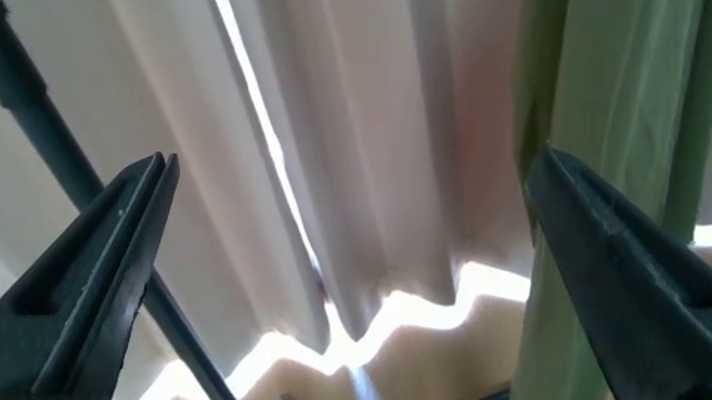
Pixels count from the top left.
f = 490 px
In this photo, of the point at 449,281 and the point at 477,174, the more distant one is the point at 449,281.
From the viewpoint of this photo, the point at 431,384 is 78.5 cm away.
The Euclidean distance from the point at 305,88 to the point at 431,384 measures 52.2 cm.
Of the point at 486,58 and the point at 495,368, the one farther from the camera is the point at 495,368.
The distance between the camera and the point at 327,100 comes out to 52.7 cm.
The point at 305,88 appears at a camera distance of 51.0 cm.
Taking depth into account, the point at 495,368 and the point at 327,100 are 51.7 cm apart.
